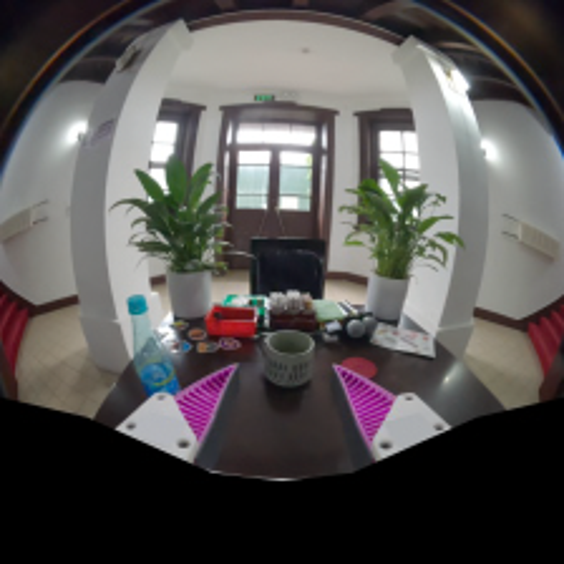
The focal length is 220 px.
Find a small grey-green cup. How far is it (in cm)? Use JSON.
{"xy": [290, 358], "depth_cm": 38.2}
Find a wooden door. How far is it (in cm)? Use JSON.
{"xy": [273, 177], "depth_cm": 340.9}
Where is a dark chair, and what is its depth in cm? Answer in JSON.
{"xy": [288, 268], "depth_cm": 113.4}
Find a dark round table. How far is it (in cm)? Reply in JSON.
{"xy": [278, 429], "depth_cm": 31.7}
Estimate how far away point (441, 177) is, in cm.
100.2
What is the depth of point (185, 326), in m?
0.628
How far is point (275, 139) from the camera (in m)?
3.205
